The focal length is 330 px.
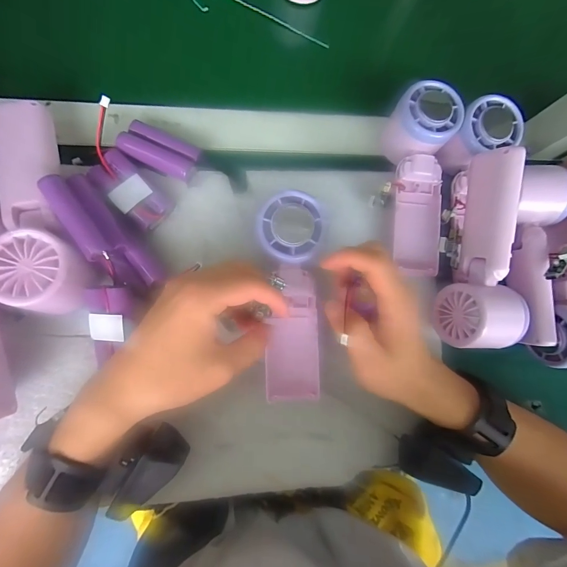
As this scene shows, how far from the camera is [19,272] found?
21.8 centimetres

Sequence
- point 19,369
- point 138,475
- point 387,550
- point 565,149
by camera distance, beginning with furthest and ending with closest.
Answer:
1. point 565,149
2. point 387,550
3. point 19,369
4. point 138,475

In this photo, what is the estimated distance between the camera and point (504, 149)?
259 millimetres

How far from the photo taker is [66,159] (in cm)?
28.4

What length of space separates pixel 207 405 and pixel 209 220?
0.526 feet

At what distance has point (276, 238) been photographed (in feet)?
0.81

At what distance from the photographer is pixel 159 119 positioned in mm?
305

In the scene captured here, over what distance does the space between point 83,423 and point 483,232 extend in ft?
1.07

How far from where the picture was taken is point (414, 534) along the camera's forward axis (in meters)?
0.35

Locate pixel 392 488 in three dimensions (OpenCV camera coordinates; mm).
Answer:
(124, 234, 371)

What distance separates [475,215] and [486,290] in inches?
2.58

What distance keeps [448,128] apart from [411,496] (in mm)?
378

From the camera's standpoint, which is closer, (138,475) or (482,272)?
(138,475)

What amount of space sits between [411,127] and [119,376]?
0.978 feet

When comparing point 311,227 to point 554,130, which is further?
point 554,130

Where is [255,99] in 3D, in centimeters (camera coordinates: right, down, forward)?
(-5.1, -33.9, 60.1)

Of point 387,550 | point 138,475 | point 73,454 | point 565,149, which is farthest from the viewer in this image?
point 565,149

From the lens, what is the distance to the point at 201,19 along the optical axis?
0.51 m

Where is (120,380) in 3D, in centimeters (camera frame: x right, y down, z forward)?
(-9.9, 5.9, 19.8)

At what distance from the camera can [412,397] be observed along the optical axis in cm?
23.9

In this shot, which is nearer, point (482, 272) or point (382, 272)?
point (382, 272)

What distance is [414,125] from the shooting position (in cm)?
28.2

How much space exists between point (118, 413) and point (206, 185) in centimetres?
19.7
